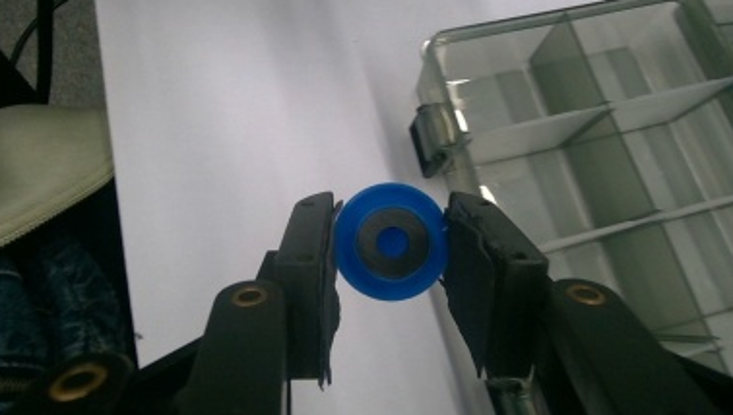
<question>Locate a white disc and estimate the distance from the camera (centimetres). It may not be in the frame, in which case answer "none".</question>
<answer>none</answer>
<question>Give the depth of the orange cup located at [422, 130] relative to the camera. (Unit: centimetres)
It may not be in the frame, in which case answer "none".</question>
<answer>none</answer>
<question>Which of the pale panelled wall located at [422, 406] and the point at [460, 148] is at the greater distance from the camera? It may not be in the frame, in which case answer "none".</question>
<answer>none</answer>
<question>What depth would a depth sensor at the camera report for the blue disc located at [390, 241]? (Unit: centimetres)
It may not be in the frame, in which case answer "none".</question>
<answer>9.1</answer>
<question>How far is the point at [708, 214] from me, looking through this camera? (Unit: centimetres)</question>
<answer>20.9</answer>
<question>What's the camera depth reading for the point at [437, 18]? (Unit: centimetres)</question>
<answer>23.0</answer>
